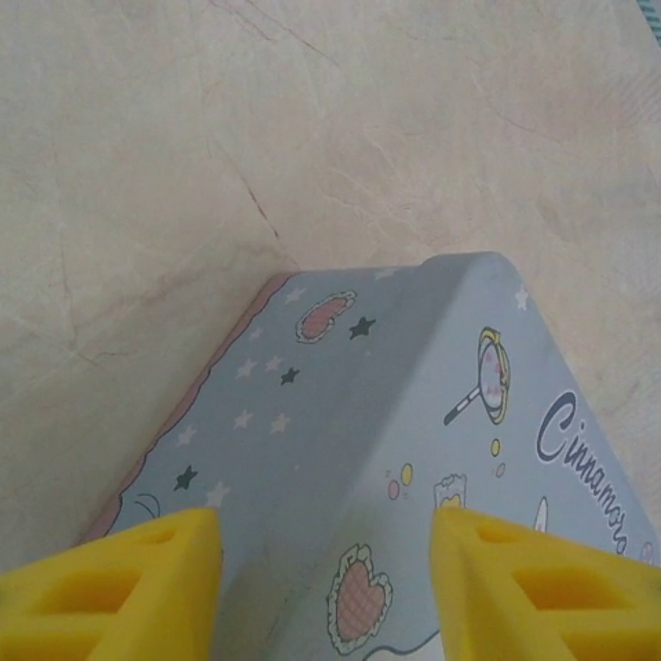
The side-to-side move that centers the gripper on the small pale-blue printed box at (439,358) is 0.9 in right.
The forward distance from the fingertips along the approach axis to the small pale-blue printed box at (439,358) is 1.0 in.
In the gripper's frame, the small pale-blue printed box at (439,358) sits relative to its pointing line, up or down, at 0.8 in up.
